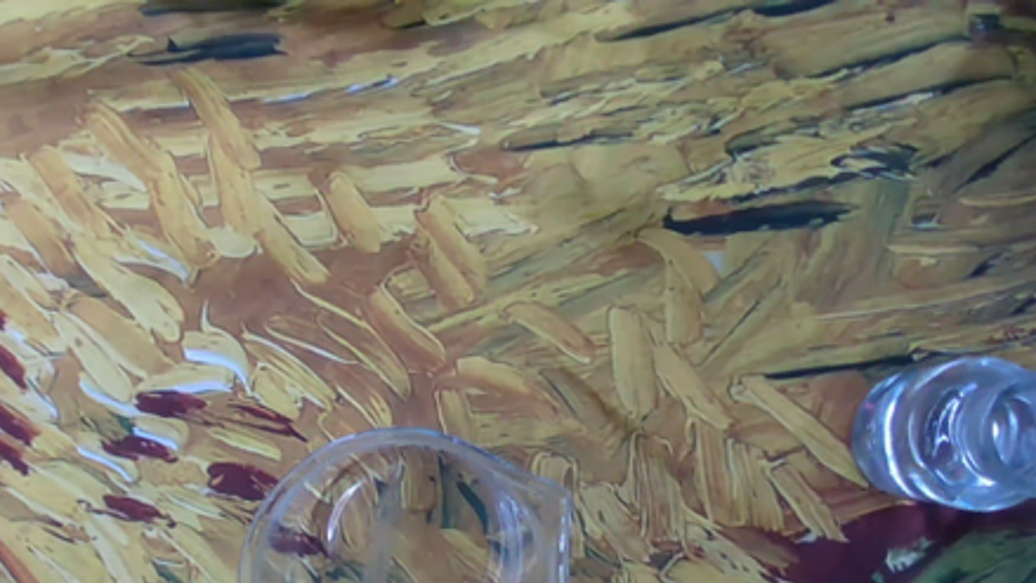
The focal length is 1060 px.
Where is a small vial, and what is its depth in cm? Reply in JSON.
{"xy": [980, 428], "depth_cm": 31.1}
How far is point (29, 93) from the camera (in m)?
0.388
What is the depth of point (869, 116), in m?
0.376
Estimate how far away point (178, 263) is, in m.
0.385
